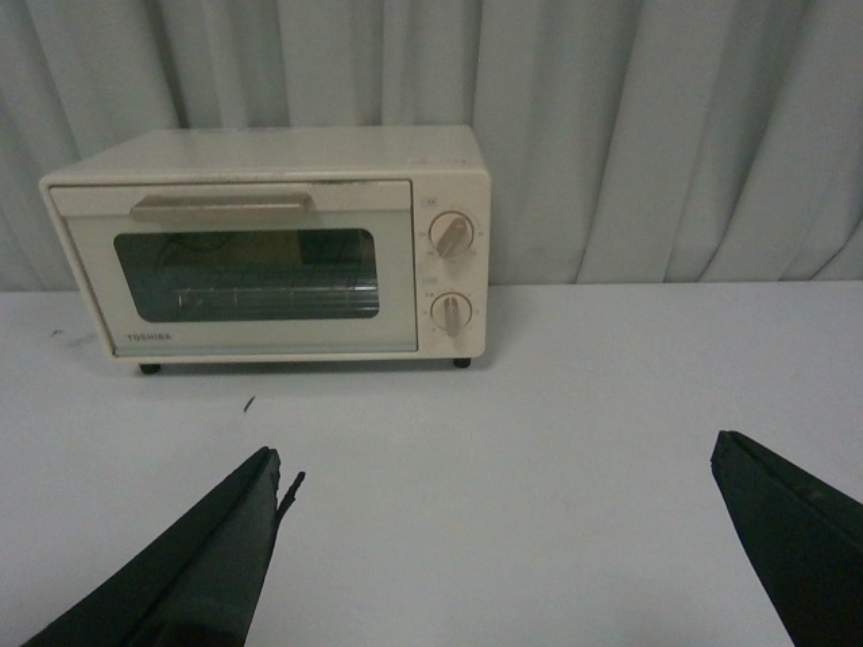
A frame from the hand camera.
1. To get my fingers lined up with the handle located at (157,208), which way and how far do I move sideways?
Left 22.6 cm.
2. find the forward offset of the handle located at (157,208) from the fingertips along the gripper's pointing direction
About 33.5 cm.
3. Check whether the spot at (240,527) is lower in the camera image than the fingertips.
Yes.
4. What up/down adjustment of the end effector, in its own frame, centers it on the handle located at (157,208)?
Down 5.8 cm.
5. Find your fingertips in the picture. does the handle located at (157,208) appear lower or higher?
Higher.
